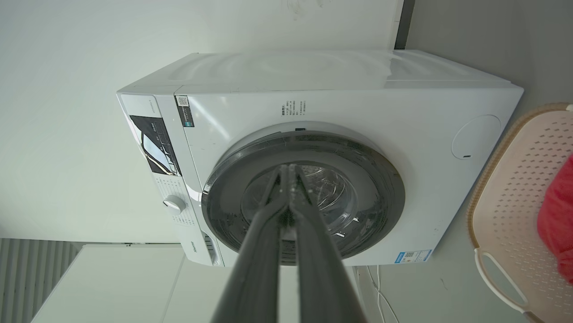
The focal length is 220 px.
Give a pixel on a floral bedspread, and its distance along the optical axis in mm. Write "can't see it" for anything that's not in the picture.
can't see it
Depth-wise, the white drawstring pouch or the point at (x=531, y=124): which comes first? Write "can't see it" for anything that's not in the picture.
can't see it
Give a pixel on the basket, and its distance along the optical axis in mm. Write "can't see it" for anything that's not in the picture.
(x=510, y=189), 409 mm
